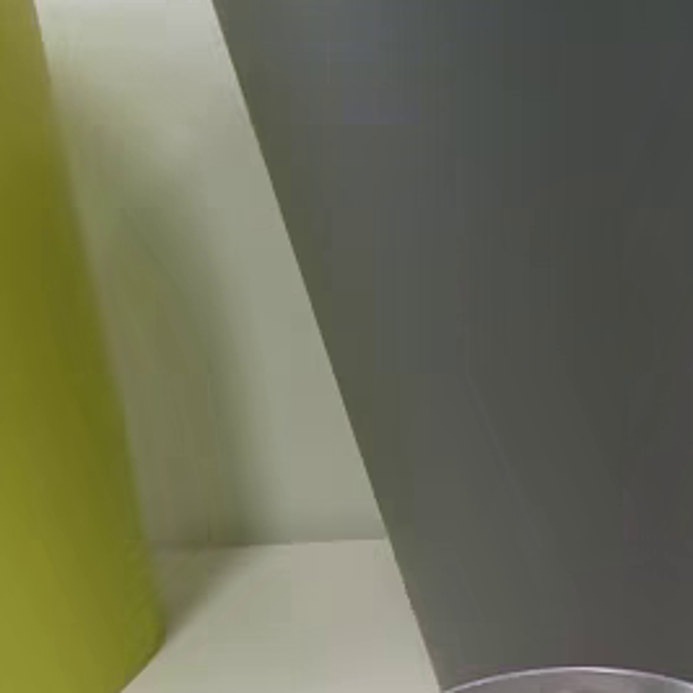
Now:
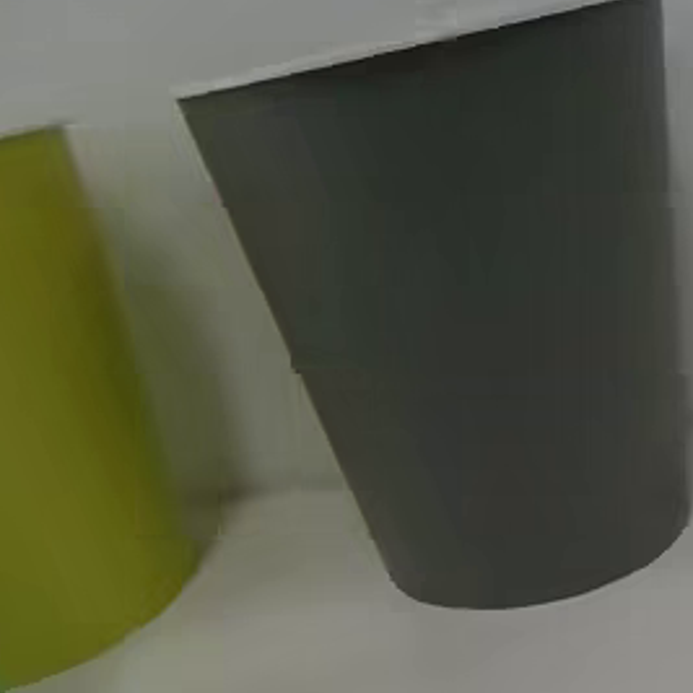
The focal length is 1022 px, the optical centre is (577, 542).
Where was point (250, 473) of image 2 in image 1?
[262, 513]
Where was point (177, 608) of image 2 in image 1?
out of view
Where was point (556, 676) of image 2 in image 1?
out of view
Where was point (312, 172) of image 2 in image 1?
out of view
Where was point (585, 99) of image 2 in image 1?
out of view
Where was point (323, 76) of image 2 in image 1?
out of view
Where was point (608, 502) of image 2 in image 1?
out of view
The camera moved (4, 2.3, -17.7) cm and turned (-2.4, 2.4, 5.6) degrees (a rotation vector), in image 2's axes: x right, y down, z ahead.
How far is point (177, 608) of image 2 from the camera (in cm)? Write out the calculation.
Same point in image 1: out of view, so can't triangulate
Depth ≈ 51.5 cm
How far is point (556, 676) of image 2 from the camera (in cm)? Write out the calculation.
Same point in image 1: out of view, so can't triangulate
Depth ≈ 40.0 cm
